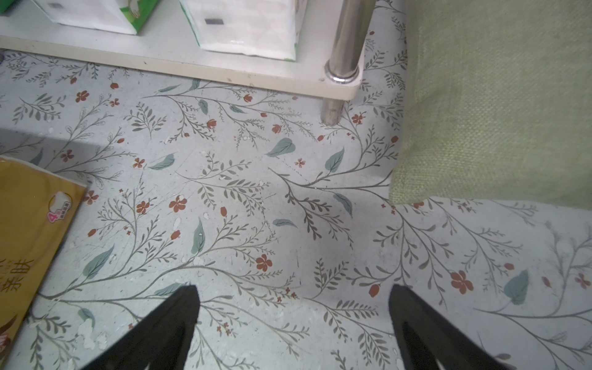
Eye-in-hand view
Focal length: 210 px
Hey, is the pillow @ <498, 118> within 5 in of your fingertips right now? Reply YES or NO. NO.
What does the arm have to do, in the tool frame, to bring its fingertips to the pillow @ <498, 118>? 5.0 in to the right; 2.5 in up; 2.8 in forward.
